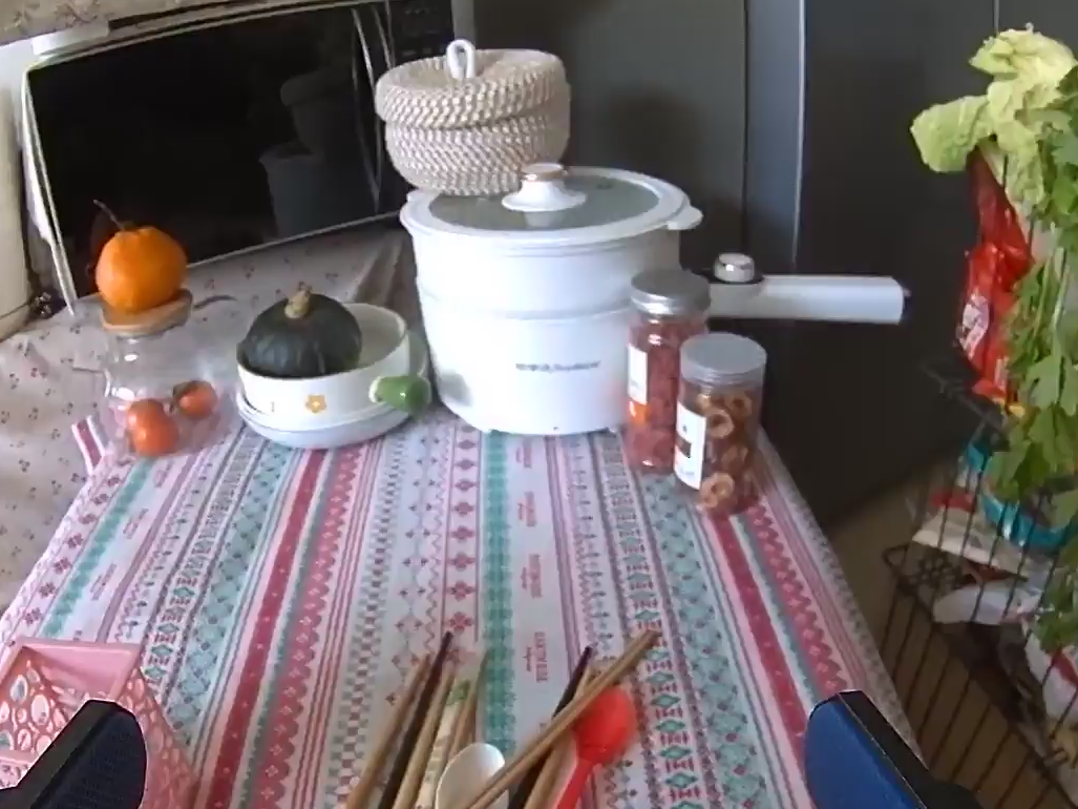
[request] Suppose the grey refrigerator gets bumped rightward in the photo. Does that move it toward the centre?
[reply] no
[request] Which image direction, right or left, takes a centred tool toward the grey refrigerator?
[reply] right
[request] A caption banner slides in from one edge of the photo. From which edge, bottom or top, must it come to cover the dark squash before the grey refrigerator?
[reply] bottom
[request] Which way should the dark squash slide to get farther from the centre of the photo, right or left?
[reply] left
